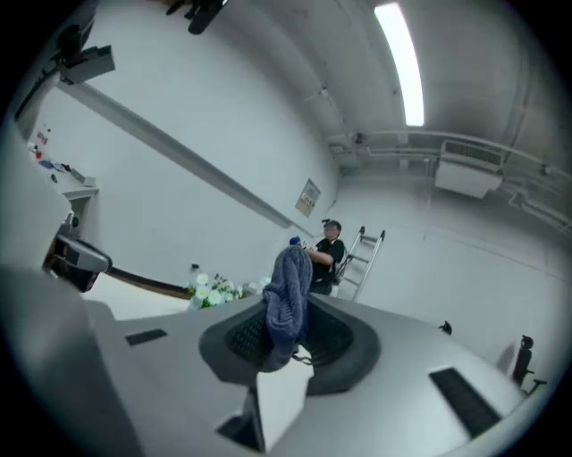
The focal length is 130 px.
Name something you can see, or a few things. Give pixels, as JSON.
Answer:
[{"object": "cloth", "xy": [290, 288]}]

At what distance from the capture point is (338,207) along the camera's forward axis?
9.021ft

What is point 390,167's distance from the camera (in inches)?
88.03

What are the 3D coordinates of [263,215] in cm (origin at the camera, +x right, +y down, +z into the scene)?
(-36.5, -15.5, 193.4)

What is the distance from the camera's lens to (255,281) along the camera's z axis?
208.8cm

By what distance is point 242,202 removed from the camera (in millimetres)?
1675

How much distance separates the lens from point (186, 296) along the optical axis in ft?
4.323

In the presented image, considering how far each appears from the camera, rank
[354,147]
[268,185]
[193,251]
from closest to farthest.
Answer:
[193,251] < [268,185] < [354,147]

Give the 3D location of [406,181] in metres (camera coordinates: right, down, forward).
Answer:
(2.222, -0.844, 2.006)

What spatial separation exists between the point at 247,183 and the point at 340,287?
2082mm

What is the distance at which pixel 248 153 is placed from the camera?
1427 millimetres

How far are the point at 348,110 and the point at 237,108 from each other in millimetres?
1637

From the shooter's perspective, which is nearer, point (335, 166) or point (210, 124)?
point (210, 124)

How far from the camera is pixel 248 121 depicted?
51.45 inches

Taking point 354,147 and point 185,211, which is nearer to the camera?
point 185,211

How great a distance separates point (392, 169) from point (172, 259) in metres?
3.840

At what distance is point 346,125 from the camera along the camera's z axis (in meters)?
1.900

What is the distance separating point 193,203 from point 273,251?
138.3 centimetres
